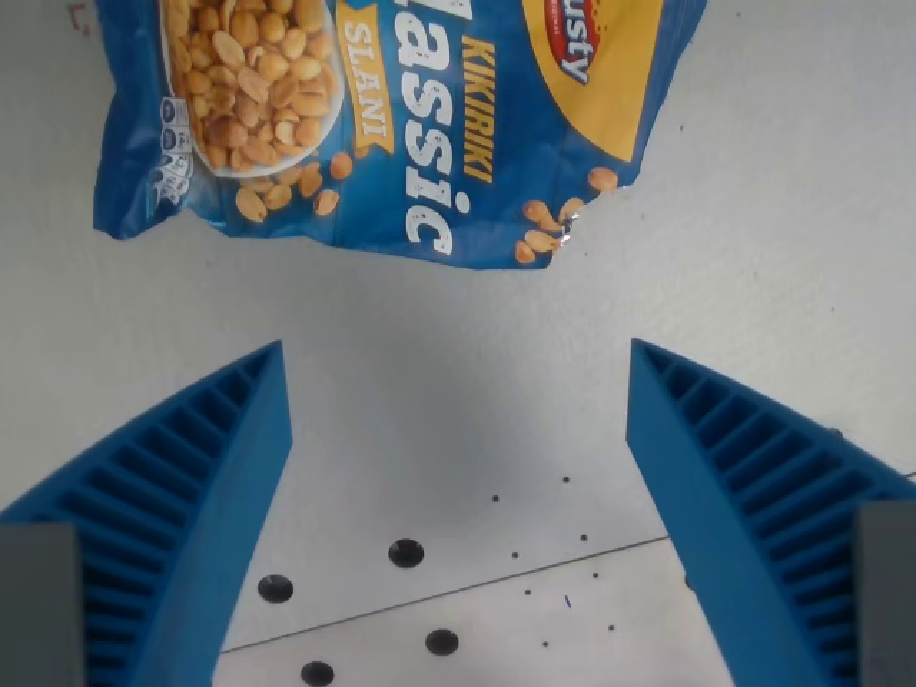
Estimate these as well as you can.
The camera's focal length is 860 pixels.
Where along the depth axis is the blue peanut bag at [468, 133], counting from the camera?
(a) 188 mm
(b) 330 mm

(b) 330 mm

